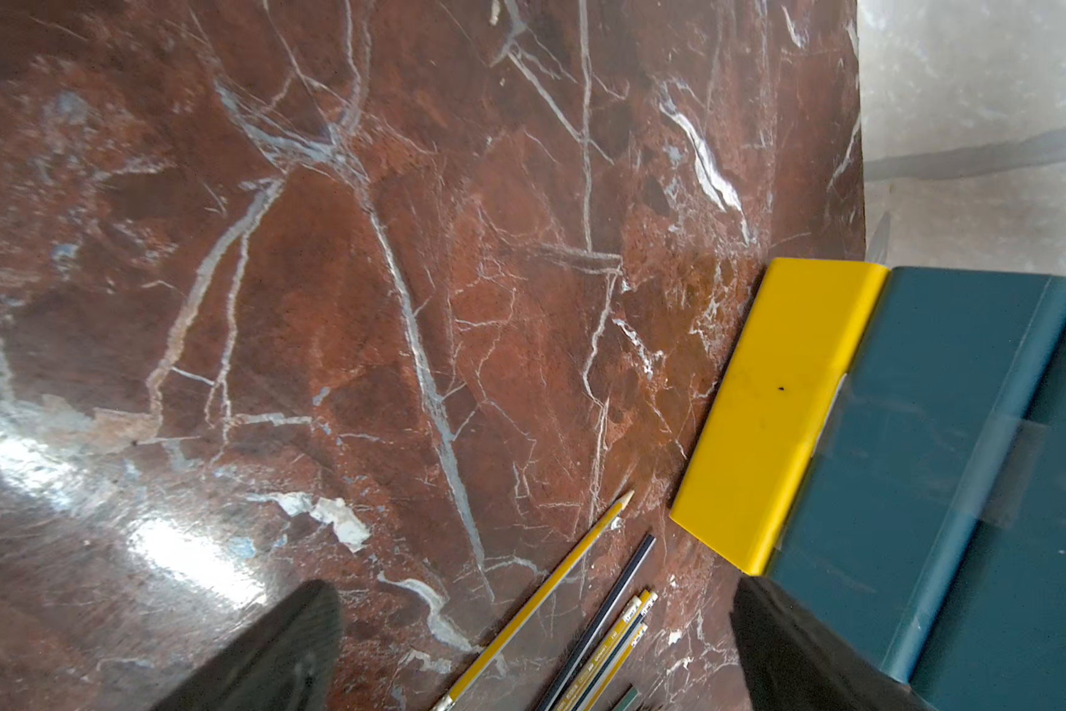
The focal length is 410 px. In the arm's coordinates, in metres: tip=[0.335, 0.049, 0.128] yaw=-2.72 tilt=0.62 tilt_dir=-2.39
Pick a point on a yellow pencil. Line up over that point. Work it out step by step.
Yellow pencil: at (572, 558)
Where the gripper would land: (392, 423)
Offset right in the picture ≈ 0.103 m
Offset up in the picture ≈ -0.112 m
Picture right, in the arm's axes = (cos(yaw), sin(yaw)) = (cos(-2.72), sin(-2.72)) = (-0.912, -0.409)
Picture up, in the arm's axes = (-sin(yaw), cos(yaw)) = (0.409, -0.912)
Move = offset right × picture right + offset up × picture up = 0.103 × (-0.912, -0.409) + (-0.112) × (0.409, -0.912) = (-0.140, 0.060) m
New position = tip + move = (0.335, 0.049) + (-0.140, 0.060) = (0.195, 0.109) m
Length of the move = √((-0.140)² + 0.060²) = 0.152 m
Lined up before moving (within 0.02 m)? 0.152 ≥ 0.02, so no
